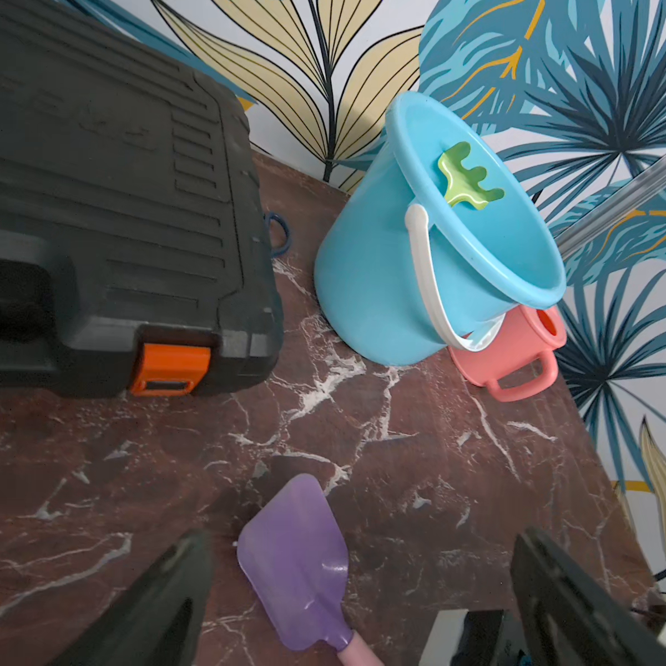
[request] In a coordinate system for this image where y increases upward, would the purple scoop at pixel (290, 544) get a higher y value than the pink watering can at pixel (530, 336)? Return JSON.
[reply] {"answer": "no"}
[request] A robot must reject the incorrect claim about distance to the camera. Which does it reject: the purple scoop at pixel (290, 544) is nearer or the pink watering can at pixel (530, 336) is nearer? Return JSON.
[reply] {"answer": "the pink watering can is nearer"}
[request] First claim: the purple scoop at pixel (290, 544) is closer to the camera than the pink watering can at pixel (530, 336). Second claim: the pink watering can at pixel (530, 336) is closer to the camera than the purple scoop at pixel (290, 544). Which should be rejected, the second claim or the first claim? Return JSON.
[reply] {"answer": "the second claim"}
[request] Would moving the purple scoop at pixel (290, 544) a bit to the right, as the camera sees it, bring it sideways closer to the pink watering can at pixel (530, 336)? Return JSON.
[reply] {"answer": "yes"}
